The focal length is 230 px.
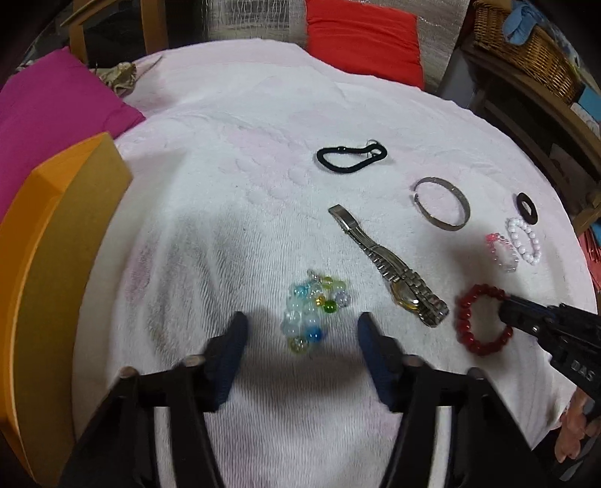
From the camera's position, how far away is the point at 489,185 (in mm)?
212

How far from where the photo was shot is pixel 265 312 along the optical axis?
0.128 m

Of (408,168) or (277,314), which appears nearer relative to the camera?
(277,314)

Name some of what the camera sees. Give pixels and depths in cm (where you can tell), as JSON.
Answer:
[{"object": "clear blue-green bead bracelet", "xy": [314, 312]}, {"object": "wicker basket", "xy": [526, 45]}, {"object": "white towel", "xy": [263, 120], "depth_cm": 24.0}, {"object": "red cushion", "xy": [364, 38]}, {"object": "metal watch", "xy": [394, 270], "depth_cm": 14.8}, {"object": "magenta cushion", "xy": [49, 113]}]

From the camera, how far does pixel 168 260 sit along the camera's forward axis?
0.140 metres

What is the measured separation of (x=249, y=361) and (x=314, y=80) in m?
0.421

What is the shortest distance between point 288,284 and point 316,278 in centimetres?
1.8

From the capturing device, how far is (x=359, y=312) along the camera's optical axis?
132mm

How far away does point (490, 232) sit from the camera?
0.570 feet

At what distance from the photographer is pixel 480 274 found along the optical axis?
150 millimetres

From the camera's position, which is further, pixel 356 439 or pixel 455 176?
pixel 455 176

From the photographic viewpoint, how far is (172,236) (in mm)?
149

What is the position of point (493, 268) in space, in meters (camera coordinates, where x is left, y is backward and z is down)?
(-0.176, -0.153, 0.011)

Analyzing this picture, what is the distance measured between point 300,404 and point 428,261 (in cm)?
13.1

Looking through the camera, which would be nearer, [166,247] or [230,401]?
[230,401]

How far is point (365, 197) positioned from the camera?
18.3 centimetres

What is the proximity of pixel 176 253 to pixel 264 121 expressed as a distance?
0.191m

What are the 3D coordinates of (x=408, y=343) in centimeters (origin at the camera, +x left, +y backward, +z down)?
(-6.7, -12.3, 5.3)
